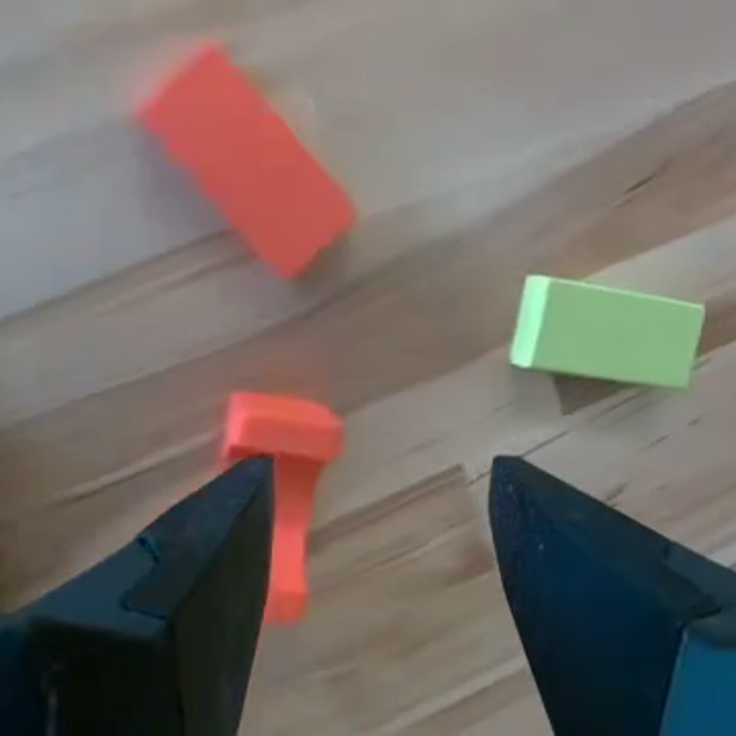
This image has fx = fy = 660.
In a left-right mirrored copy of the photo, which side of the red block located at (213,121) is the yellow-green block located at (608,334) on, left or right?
Left.
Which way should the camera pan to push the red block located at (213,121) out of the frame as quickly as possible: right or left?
Right.
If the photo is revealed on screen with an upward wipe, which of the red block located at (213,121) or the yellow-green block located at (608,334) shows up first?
The yellow-green block.
